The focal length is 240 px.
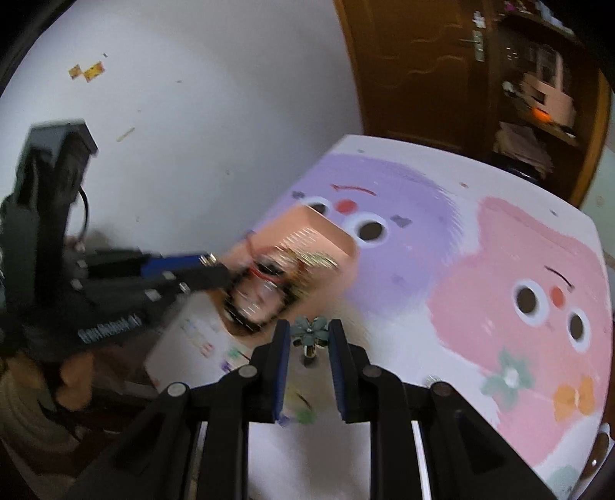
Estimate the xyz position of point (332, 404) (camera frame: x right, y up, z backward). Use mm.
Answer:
(24, -140, -207)

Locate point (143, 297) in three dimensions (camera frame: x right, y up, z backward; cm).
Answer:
(-8.2, -1.6, -9.6)

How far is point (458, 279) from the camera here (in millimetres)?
248

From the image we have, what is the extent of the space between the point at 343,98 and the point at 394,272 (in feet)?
4.470

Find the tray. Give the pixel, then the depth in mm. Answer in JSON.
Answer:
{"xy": [327, 234], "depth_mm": 320}

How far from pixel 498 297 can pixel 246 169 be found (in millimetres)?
917

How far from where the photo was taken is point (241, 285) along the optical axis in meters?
0.288

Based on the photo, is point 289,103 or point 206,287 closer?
point 206,287

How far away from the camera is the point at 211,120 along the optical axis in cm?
65.5

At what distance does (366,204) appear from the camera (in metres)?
0.359

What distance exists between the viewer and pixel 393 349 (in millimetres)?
226

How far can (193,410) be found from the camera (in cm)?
6.2

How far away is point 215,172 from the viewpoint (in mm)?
761

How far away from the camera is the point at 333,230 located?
0.300 meters

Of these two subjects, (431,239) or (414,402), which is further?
(431,239)

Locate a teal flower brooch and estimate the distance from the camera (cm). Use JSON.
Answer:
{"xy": [309, 330], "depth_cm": 12.4}

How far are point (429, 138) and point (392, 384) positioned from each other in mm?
1650

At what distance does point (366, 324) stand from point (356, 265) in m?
0.067

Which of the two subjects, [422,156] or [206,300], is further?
[422,156]
